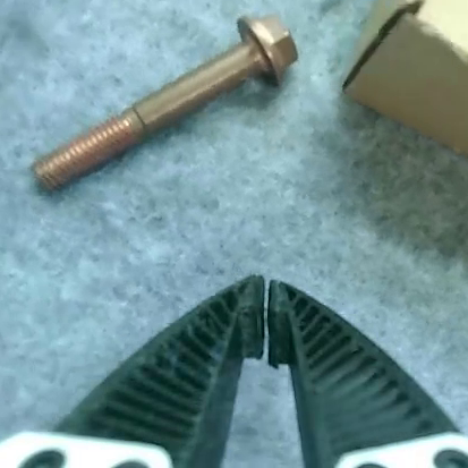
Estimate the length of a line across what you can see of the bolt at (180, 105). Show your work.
Real span ≈ 6.6 cm
Endpoints: (80, 176), (288, 30)
Span in pixels = √((288 − 80)² + (176 − 30)²) = 254 px
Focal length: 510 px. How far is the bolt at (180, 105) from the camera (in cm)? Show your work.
Distance from the camera = focal length × real span / span in pixels = 510 × 6.6 / 254 = 13.3 cm
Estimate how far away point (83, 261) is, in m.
0.131
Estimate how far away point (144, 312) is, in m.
0.132
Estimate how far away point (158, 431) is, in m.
0.080
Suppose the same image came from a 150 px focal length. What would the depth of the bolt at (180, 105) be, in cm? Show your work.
Distance from the camera = focal length × real span / span in pixels = 150 × 6.6 / 254 = 3.9 cm
